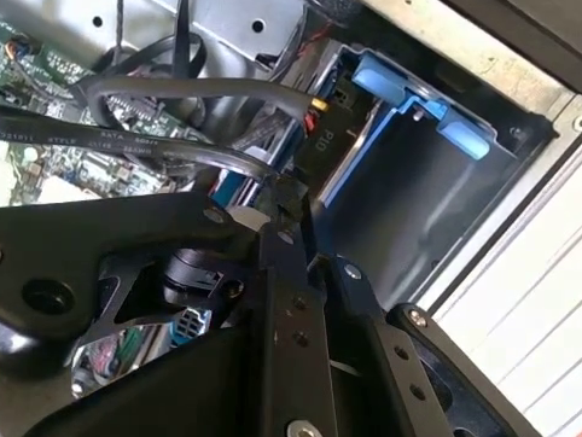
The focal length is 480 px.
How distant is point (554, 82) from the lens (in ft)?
0.445

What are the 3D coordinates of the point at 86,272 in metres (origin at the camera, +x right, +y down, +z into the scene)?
(-0.033, 0.009, 0.075)

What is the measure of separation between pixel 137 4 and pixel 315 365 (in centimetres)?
26.3

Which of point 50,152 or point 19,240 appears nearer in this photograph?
point 19,240

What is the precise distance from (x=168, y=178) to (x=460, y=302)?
9.13 inches

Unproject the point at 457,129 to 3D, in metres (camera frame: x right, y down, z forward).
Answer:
(0.051, -0.027, 0.148)

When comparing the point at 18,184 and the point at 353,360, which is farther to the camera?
the point at 18,184

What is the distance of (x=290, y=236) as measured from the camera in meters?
0.122

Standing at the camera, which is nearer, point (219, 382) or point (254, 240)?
point (219, 382)

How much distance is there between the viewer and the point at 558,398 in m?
0.398

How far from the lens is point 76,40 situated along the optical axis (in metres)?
0.283

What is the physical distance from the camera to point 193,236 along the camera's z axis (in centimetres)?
9.9

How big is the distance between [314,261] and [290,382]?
5.7 centimetres

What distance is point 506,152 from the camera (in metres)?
0.159

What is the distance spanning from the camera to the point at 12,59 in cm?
27.4

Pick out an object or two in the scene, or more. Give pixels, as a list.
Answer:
- blue carrier (419, 100)
- dark flat cable (131, 141)

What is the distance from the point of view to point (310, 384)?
2.87 inches

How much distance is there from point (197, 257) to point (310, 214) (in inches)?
1.90
